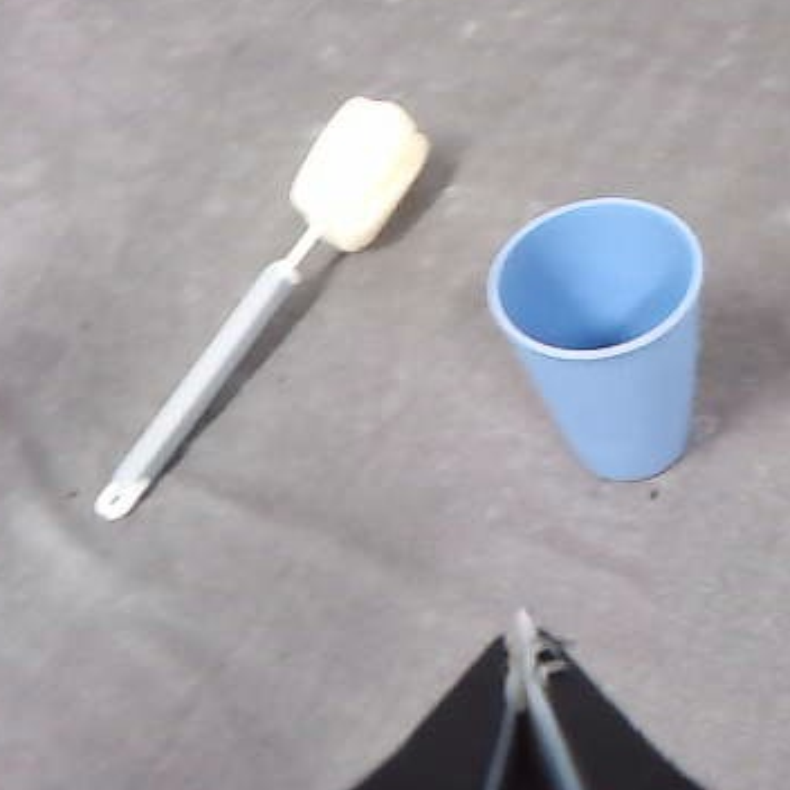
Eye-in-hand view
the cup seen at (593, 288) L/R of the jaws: Right
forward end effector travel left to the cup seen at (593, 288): 32.0 centimetres
